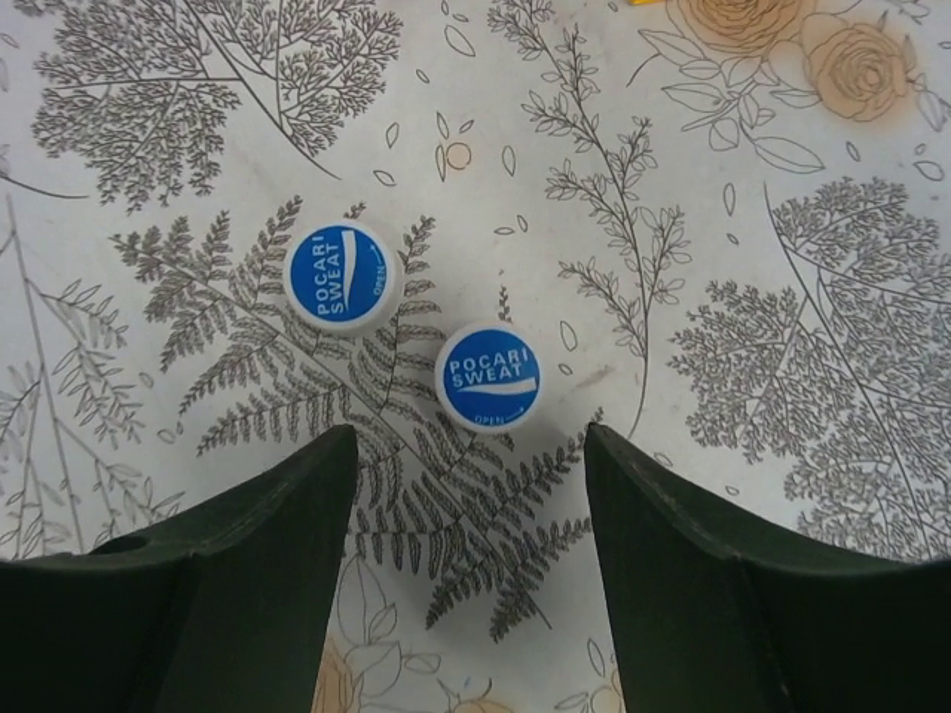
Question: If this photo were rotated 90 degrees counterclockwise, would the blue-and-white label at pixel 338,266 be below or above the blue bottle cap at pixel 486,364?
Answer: Below

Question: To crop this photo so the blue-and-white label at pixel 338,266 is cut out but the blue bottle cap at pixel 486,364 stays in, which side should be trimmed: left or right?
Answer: Left

